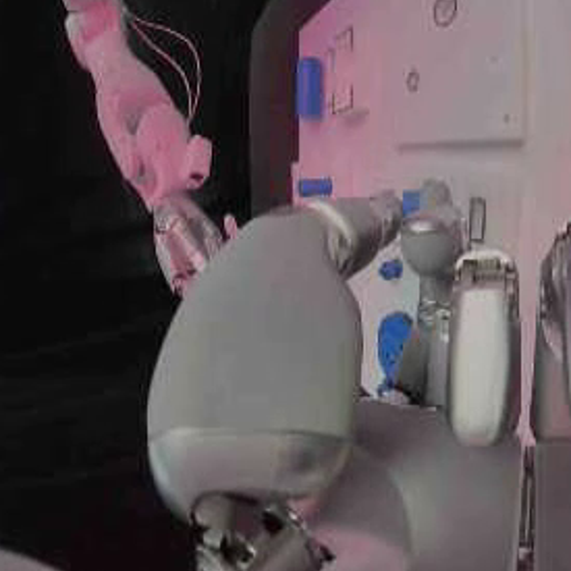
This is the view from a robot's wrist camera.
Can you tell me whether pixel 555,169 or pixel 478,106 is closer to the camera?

Pixel 555,169.

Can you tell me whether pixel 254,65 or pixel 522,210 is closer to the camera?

Pixel 522,210.

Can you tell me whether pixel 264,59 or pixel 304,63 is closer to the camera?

Pixel 304,63.

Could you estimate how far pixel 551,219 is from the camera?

10.2cm.

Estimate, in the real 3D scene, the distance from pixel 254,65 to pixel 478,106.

61.5cm.

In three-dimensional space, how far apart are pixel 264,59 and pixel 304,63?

30.1cm.

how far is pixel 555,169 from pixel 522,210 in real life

2.9cm.

